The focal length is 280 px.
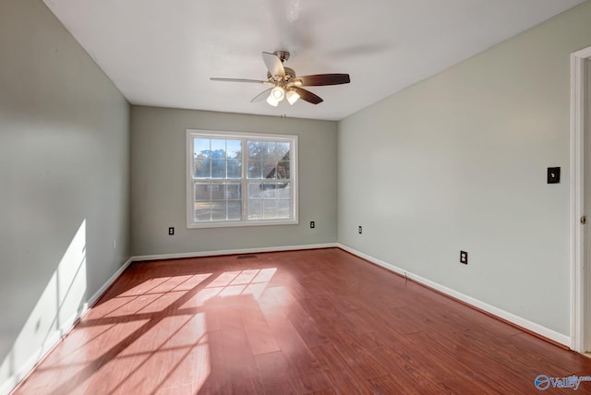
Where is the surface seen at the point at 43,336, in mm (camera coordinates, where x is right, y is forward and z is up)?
(-1682, 1878, -929)

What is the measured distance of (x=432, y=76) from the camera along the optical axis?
3109mm

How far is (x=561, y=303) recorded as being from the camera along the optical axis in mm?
2021

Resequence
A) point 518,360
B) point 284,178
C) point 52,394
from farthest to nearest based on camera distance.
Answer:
point 284,178, point 518,360, point 52,394

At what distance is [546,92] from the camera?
2.11m

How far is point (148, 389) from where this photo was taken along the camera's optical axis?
1585mm

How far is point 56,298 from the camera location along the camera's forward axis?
203 centimetres

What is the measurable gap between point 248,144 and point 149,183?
5.49 feet

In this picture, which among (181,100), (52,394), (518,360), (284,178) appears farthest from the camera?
(284,178)

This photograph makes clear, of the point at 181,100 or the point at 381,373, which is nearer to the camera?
the point at 381,373

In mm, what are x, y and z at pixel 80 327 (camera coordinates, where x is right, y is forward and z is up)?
(-1756, 2297, -1061)

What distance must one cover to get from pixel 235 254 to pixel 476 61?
13.3ft

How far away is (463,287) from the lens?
2785mm

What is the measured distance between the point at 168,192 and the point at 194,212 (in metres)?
0.50

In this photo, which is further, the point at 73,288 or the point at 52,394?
the point at 73,288

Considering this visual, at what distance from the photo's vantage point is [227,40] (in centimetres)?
237

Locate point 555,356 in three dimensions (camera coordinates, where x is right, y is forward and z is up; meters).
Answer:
(1.74, 1.88, -1.07)

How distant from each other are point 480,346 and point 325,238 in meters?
3.32

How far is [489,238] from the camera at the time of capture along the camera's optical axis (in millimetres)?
2527

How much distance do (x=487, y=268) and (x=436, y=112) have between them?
168 centimetres

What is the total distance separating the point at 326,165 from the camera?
5.20 metres

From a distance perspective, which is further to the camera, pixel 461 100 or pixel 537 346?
pixel 461 100

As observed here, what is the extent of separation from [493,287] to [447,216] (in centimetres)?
77
